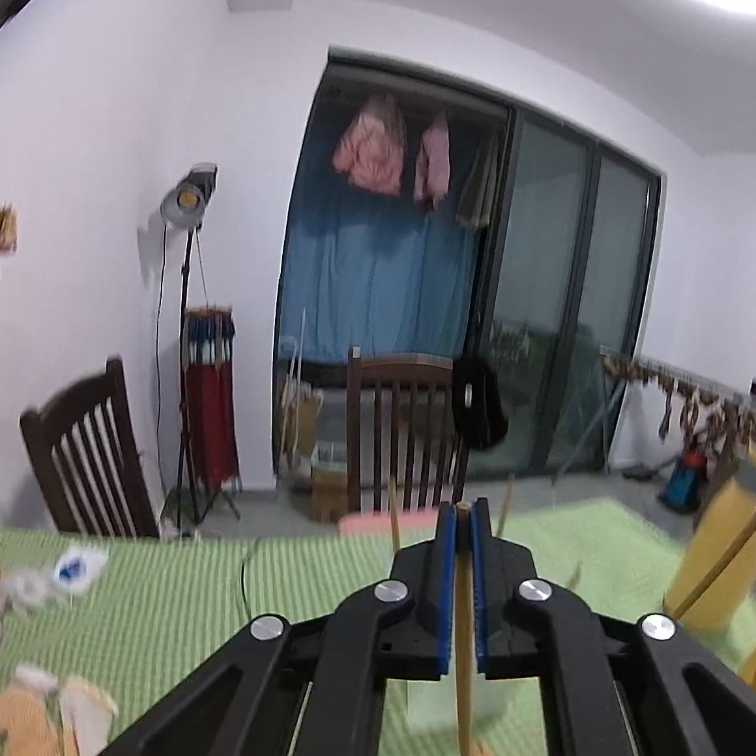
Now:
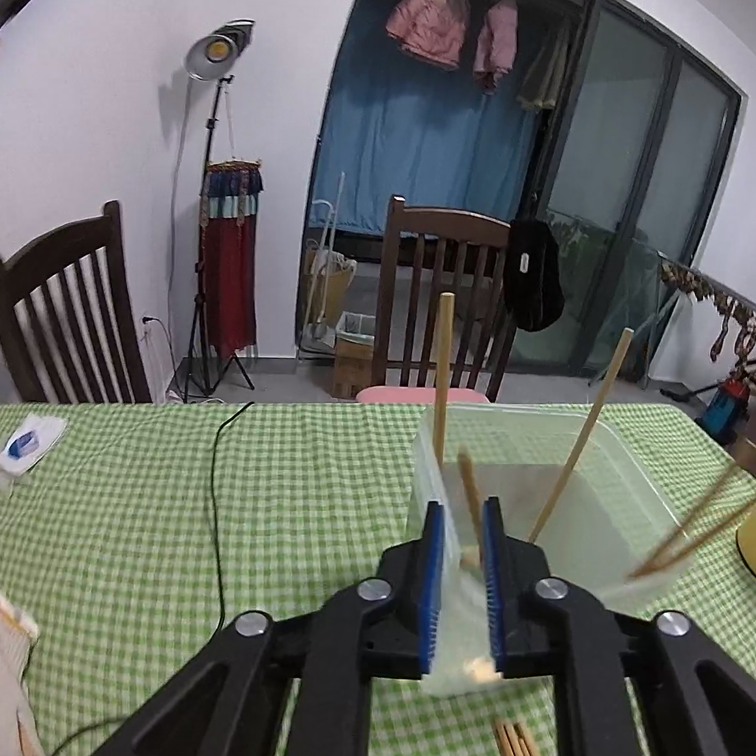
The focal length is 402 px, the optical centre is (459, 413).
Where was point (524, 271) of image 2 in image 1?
[468, 404]
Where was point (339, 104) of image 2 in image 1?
[296, 238]
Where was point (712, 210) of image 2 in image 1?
[647, 292]
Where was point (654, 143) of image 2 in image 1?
[584, 244]
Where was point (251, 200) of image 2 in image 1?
[226, 344]
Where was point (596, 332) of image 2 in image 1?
[552, 433]
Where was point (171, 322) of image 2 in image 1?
[159, 454]
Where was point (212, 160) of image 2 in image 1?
[188, 306]
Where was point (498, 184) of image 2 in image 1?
[446, 302]
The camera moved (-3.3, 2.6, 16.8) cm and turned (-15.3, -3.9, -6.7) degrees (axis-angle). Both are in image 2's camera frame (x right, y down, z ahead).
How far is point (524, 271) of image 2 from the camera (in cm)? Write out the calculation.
Same point in image 1: (468, 404)
Lens distortion: too large to triangulate
Depth by eye ~ 98.5 cm
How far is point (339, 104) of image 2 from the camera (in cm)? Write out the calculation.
Same point in image 1: (296, 238)
Lens distortion: too large to triangulate
Depth by eye ~ 204.2 cm
